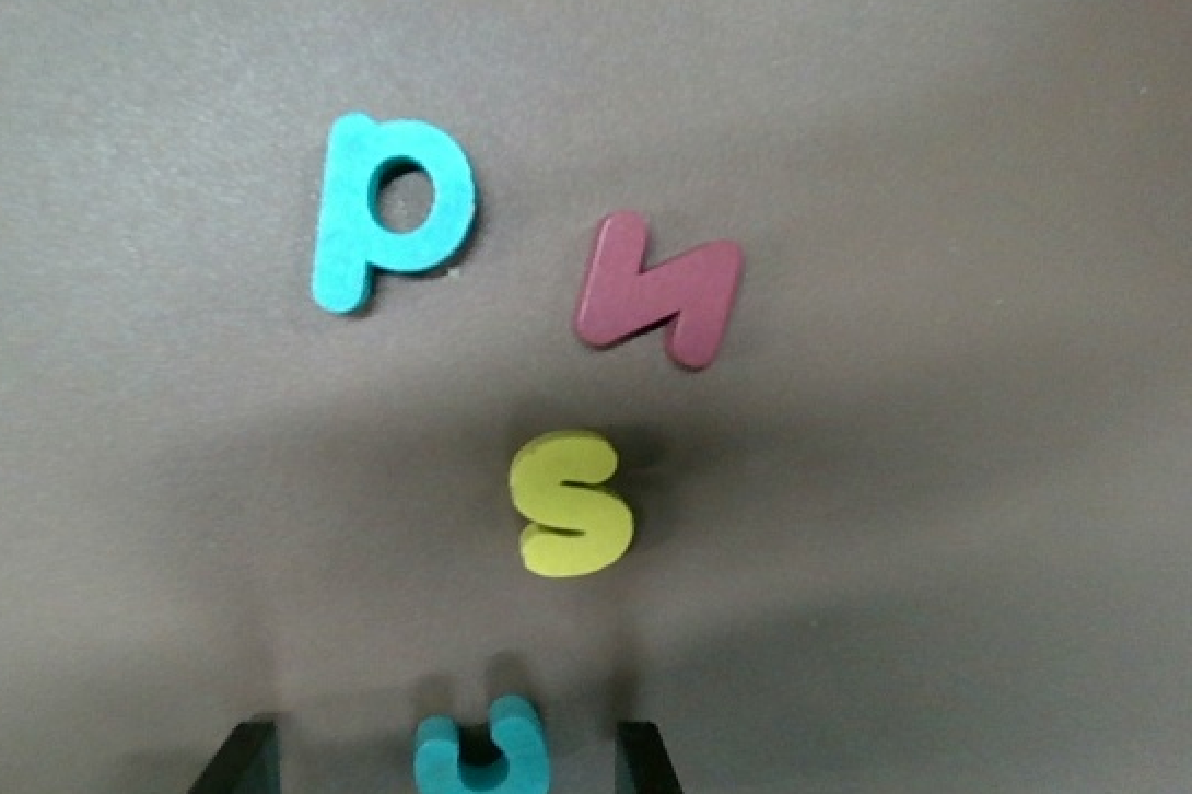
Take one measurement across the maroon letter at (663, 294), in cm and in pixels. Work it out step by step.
Physical span ≈ 2.5 cm
Edges: (586, 272), (729, 314)
Span in the image = √((729 − 586)² + (314 − 272)²) = 149 px
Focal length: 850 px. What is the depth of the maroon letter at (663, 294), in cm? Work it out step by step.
Distance = focal length × physical span ÷ span in the image = 850 × 2.5 ÷ 149 = 14.3 cm
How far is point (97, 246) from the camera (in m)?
0.141
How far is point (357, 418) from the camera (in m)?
0.148
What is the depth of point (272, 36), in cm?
13.7
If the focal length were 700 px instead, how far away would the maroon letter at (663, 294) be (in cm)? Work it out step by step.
Distance = focal length × physical span ÷ span in the image = 700 × 2.5 ÷ 149 = 11.7 cm
